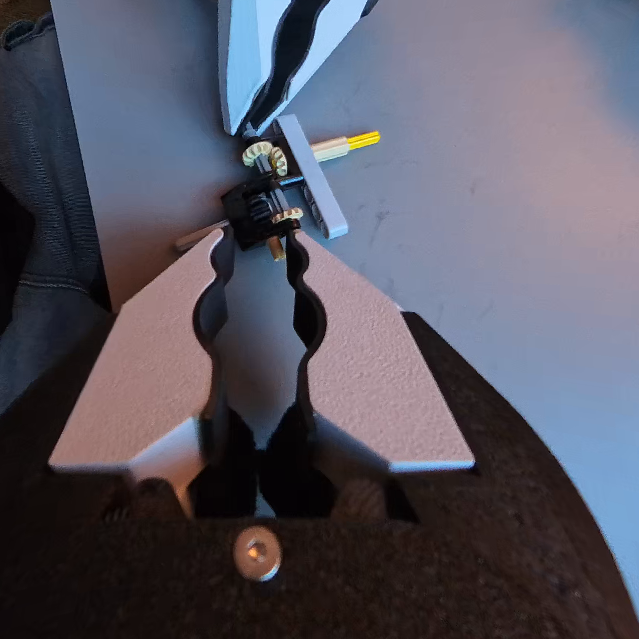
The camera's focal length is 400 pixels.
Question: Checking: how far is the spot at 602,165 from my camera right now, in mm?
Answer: 179 mm

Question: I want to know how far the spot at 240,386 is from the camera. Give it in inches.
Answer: 5.8 in

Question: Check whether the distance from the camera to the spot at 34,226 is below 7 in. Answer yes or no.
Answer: No

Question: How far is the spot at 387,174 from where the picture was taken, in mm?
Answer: 166 mm

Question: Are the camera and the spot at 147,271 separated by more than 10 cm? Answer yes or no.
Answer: Yes

